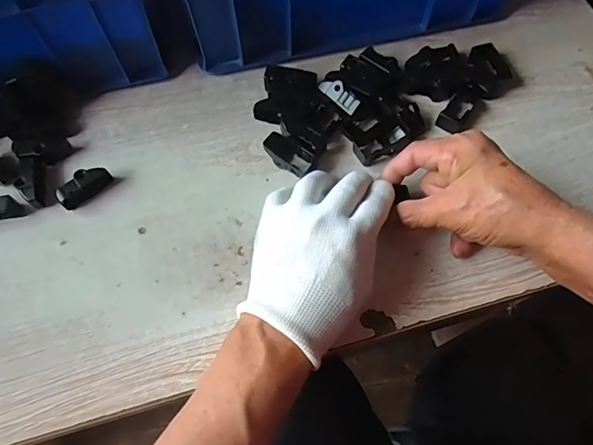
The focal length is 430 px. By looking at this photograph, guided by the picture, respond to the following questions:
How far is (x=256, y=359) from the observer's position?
11.07 inches

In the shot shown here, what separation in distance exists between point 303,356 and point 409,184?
17.1 cm

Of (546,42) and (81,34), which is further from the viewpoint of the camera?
(546,42)

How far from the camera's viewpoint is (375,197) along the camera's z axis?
33.8 cm

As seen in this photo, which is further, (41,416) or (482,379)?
(482,379)

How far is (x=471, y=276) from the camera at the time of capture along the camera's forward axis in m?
0.354

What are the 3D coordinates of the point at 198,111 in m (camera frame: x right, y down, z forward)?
(-0.096, -0.108, 0.424)

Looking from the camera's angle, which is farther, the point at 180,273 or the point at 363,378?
the point at 363,378

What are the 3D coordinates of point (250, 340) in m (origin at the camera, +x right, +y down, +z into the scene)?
(-0.031, 0.079, 0.291)

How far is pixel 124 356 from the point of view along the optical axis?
1.085ft

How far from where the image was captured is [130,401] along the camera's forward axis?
12.53 inches

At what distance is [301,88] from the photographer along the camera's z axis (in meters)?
0.411

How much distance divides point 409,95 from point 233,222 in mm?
215

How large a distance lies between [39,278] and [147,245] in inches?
3.51

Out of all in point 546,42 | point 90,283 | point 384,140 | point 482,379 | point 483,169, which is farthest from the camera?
point 482,379

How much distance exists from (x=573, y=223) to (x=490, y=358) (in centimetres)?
43.5

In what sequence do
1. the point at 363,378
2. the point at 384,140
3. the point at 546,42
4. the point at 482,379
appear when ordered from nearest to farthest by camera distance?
1. the point at 384,140
2. the point at 546,42
3. the point at 482,379
4. the point at 363,378

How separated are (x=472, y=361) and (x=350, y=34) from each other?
49.8 centimetres

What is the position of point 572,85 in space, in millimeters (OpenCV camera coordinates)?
(274, -135, 430)

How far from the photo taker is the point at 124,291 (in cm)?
35.2

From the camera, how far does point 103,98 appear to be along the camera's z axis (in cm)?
42.5

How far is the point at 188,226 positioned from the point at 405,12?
0.977ft

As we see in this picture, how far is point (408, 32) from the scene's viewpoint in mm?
451
